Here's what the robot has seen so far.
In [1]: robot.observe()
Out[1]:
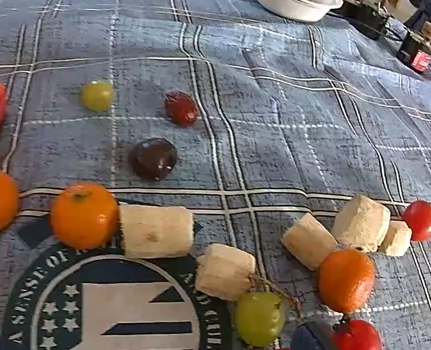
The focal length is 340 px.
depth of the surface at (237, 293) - 16.4 cm
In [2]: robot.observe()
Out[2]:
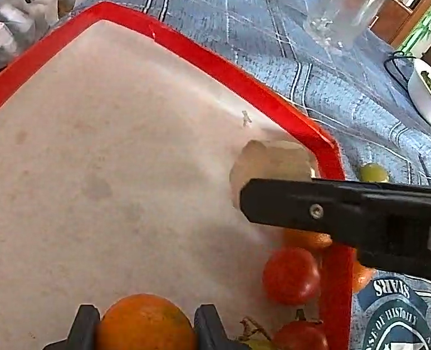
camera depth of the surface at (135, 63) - 21.8 cm
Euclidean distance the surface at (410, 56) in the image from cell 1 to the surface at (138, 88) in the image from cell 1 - 48.0 cm
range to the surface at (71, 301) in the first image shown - 15.1 cm
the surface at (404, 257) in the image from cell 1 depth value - 23.2 cm
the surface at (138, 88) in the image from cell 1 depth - 27.0 cm
